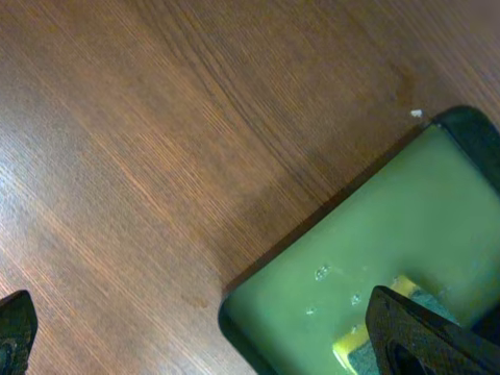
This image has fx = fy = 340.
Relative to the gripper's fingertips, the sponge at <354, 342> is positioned 13.2 centimetres right, 17.8 centimetres down and 13.4 centimetres forward.
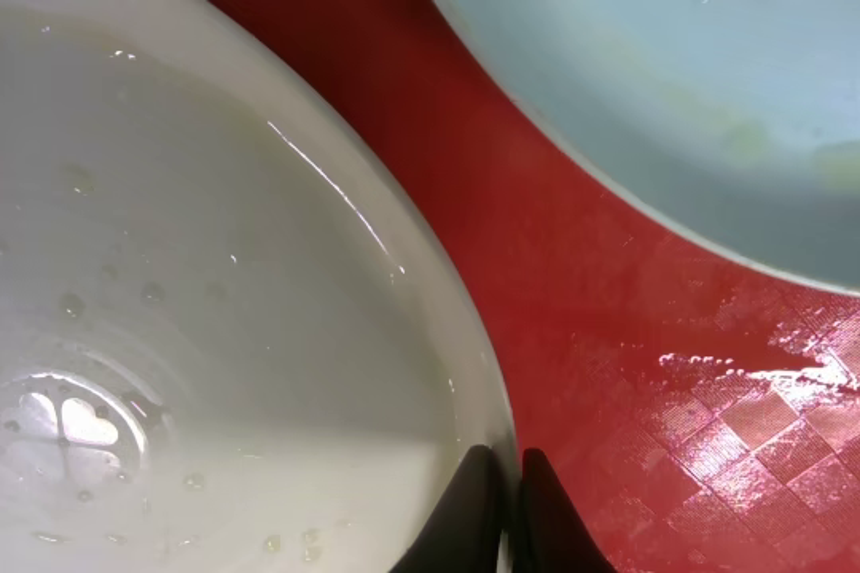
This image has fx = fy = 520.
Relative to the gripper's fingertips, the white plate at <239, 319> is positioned 4.9 centimetres left, 2.5 centimetres up and 1.3 centimetres forward.
